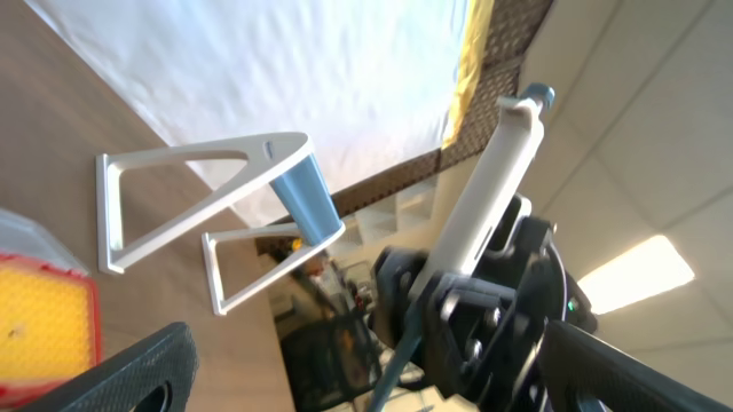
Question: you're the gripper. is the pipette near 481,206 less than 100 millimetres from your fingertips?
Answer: No

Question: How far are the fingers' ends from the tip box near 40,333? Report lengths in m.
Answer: Roughly 0.280 metres

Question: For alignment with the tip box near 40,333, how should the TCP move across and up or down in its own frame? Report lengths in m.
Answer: Left by 0.230 metres, down by 0.120 metres

